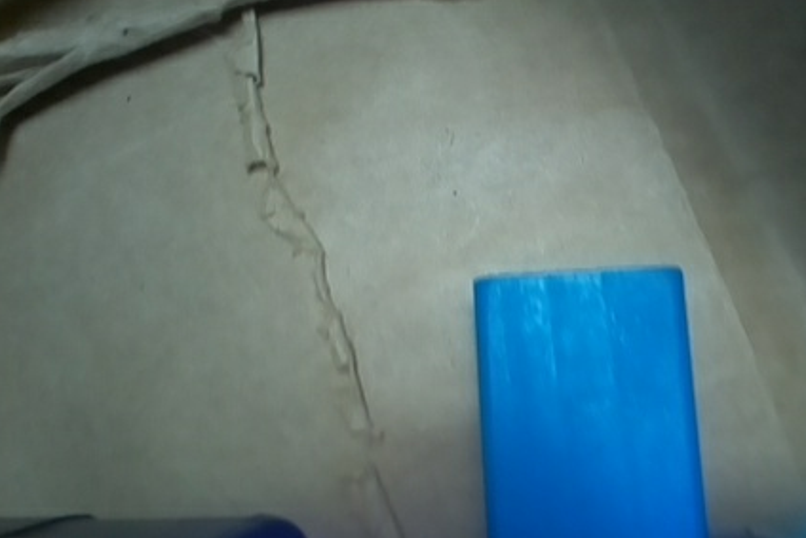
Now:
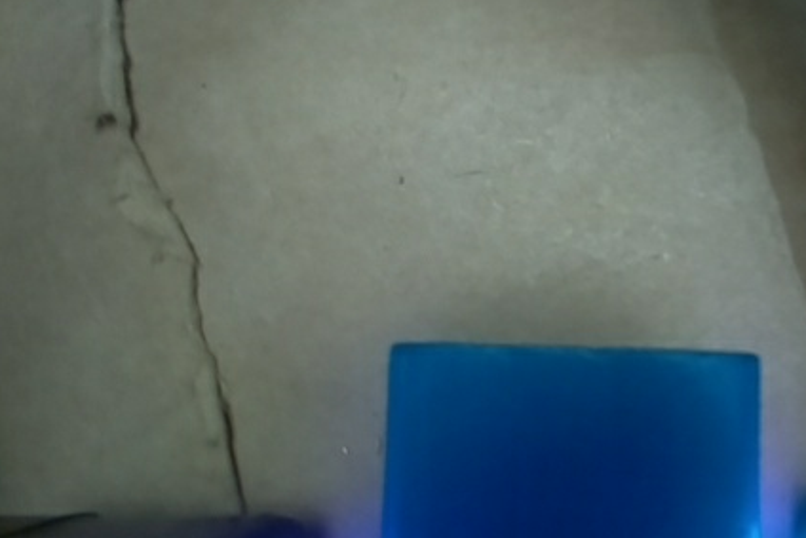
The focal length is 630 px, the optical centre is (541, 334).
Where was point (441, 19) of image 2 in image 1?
[472, 94]
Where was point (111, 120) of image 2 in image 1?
[261, 166]
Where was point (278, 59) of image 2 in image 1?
[369, 123]
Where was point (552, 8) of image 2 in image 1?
[539, 84]
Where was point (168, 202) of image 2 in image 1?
[302, 216]
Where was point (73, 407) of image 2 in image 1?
[240, 356]
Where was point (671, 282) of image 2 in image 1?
[627, 243]
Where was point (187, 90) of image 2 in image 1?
[309, 145]
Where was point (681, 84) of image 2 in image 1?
[621, 125]
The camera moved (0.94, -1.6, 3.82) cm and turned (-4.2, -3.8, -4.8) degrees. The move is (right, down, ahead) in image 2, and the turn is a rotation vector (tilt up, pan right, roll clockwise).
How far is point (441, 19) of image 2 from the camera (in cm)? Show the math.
In image 1: (472, 94)
Lens distortion: small
Without the rotation = (472, 94) rotated by (4.2, 3.8, 4.8) degrees = (535, 37)
Disparity in x = 535 - 441 = 94 px
Pixels from centre = 535 - 541 = -6 px
Depth = (focal length * move right - pixels from centre * move ahead) / disparity = (630 * 0.94 - (-6) * 3.82) / 94 = (592.2 - (-22.92)) / 94 = 615.12 / 94 = 6.5 cm
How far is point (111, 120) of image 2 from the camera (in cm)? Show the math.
In image 1: (261, 166)
Lens distortion: too large to triangulate
Estimated depth ≈ 6.6 cm
